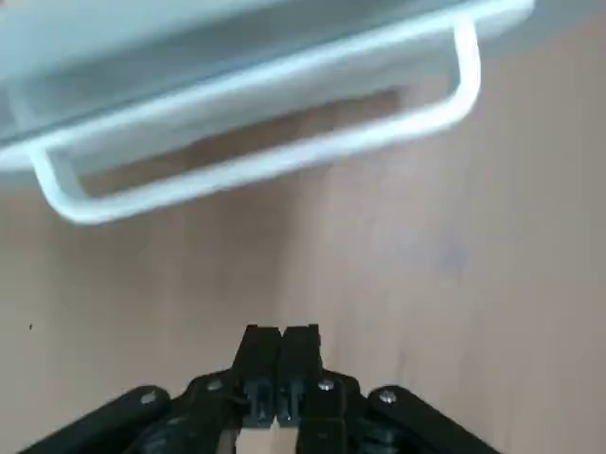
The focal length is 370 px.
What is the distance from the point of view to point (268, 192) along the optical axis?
1.290 feet

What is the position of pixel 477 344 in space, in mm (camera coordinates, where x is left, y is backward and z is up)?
(-190, -402, -126)

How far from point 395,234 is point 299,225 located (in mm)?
102

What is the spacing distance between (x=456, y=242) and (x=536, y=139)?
13.0cm

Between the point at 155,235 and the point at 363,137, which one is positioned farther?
the point at 155,235

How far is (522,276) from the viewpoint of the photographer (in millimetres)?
388

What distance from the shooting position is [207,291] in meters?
0.414

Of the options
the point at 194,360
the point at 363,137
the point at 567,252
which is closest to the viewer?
the point at 363,137

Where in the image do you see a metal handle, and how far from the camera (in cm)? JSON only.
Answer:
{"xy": [265, 160], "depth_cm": 13.1}

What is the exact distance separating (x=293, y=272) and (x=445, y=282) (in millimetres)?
165

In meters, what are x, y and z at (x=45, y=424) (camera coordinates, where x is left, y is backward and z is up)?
(0.324, -0.453, -0.241)

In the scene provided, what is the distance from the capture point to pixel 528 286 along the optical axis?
38.9 centimetres

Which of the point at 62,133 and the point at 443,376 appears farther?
the point at 443,376

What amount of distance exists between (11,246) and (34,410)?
0.208 meters

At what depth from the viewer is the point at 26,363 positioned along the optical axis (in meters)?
0.443

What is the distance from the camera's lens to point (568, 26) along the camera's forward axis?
0.351 metres

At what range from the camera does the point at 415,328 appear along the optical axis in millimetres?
404

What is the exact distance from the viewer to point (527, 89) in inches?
14.21
